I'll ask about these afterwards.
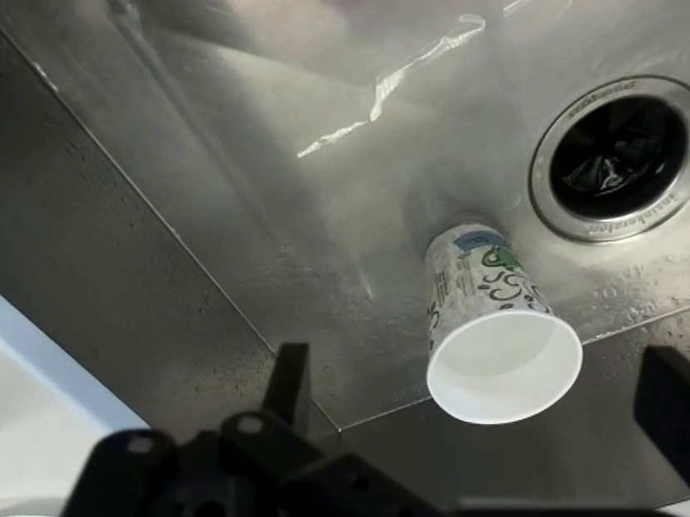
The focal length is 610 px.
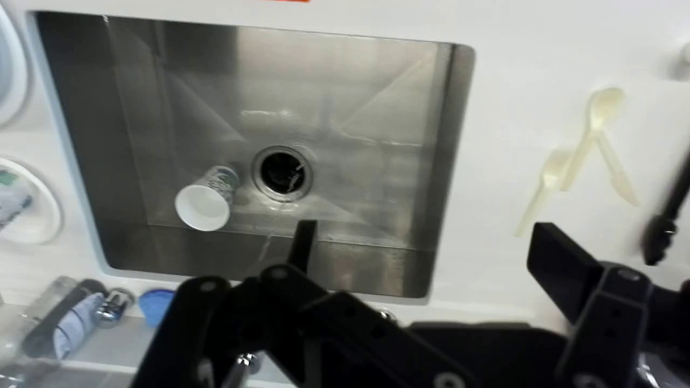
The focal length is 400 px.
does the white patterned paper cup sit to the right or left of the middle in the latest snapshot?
left
